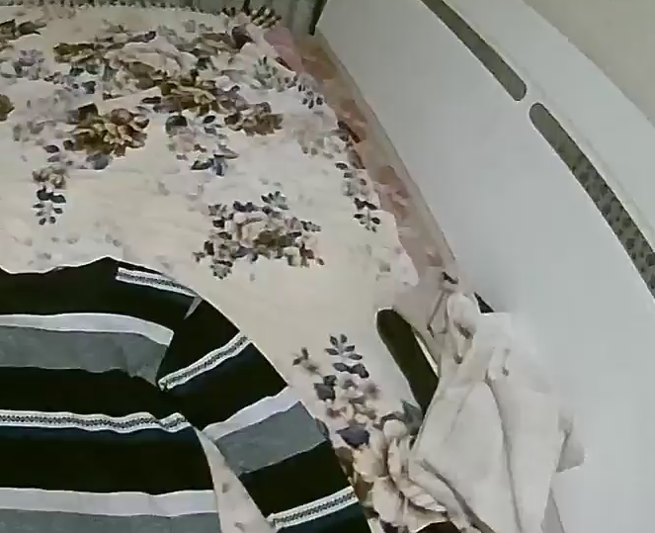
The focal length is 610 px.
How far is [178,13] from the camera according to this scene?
1491 millimetres

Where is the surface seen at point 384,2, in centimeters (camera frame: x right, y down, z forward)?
(17.8, -66.1, 143.0)

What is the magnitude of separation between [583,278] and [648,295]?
129 mm

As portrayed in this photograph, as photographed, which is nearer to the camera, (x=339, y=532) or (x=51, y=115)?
(x=339, y=532)

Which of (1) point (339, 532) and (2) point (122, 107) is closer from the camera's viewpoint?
(1) point (339, 532)

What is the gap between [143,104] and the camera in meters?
1.15

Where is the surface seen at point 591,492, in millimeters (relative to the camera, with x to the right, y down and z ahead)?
(417, 312, 807)

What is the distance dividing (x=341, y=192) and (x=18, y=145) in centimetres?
60.4

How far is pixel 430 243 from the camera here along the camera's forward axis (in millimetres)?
1155

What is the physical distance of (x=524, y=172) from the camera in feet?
3.37

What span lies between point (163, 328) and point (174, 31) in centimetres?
90.9

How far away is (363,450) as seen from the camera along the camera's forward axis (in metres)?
0.80

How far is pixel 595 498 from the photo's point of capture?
796 mm

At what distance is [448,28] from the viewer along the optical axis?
1225 millimetres

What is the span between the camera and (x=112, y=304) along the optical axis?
819 millimetres

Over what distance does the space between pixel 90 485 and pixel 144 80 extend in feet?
2.91

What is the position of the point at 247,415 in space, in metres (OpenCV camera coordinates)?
(-0.103, 0.197, 0.777)

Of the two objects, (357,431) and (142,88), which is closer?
(357,431)

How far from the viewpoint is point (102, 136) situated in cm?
105.8

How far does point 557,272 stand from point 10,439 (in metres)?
0.85

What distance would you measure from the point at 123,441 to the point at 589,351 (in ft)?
2.26
